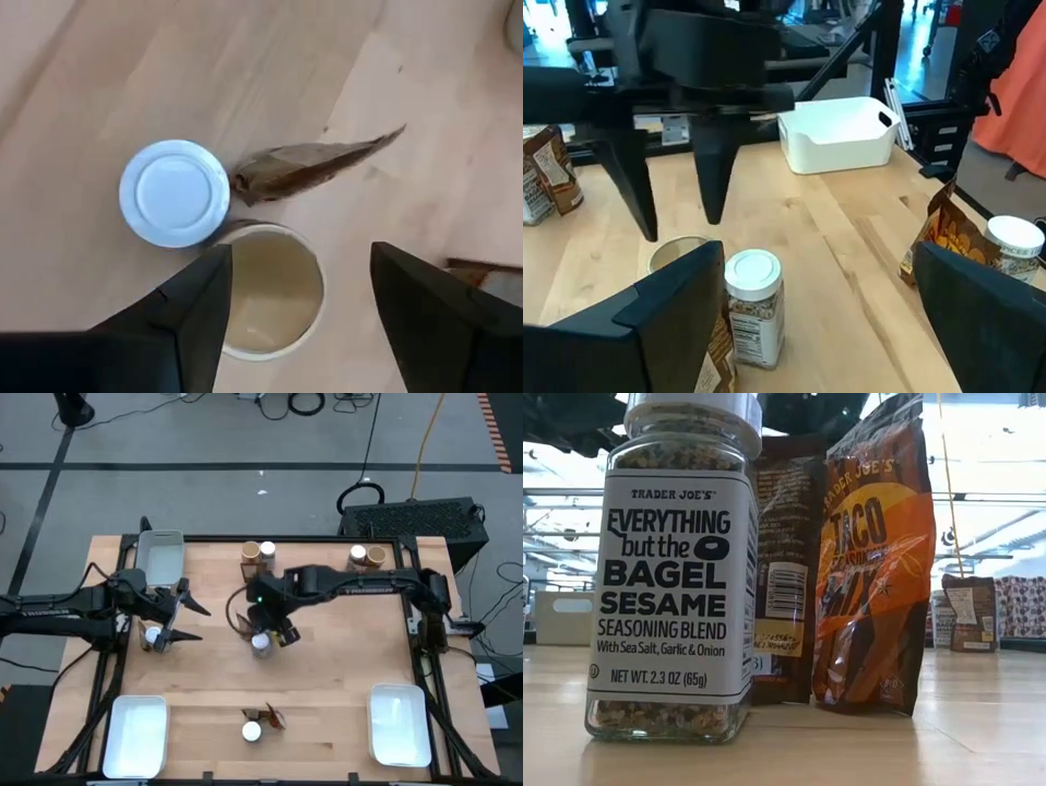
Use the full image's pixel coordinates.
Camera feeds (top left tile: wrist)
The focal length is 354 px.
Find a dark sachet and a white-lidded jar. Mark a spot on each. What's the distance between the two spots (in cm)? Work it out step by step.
Dark sachet: pixel (314, 164), depth ≈ 16.2 cm
White-lidded jar: pixel (174, 193), depth ≈ 14.2 cm
Offset across the image ≈ 6.0 cm
Depth offset = 16.2 - 14.2 = 2.0 cm
Straight-line distance = sqrt(offset across the image^2 + depth offset^2) = sqrt(6.0^2 + 2.0^2) = 6.3 cm
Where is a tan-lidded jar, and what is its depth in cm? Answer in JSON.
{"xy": [267, 286], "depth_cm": 15.2}
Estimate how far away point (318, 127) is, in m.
0.271
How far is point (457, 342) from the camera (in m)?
0.064
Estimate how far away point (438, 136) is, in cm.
29.8
